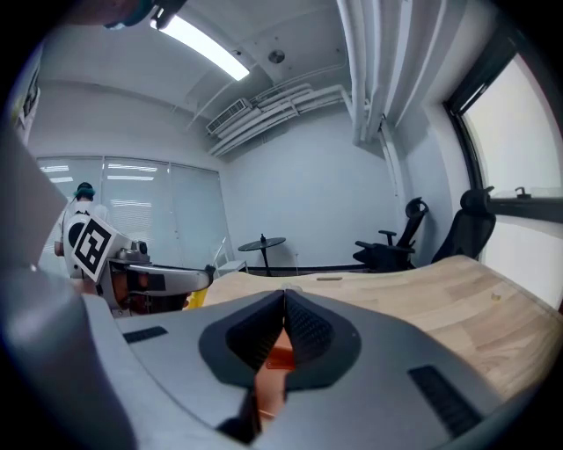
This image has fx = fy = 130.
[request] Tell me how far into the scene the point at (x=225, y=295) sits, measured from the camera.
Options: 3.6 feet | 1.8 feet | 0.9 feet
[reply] 1.8 feet
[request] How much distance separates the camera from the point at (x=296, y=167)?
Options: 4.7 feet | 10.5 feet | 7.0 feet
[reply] 7.0 feet
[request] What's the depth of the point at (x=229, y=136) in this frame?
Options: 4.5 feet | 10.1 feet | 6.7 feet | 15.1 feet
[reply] 6.7 feet
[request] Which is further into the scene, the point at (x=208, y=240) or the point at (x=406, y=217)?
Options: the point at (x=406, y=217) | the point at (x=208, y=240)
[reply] the point at (x=208, y=240)
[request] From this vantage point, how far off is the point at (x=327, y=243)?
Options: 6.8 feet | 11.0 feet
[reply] 6.8 feet
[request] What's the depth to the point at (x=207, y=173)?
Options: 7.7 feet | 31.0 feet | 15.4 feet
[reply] 7.7 feet
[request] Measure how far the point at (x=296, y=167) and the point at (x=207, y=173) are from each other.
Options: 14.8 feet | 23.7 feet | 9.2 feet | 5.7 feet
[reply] 5.7 feet
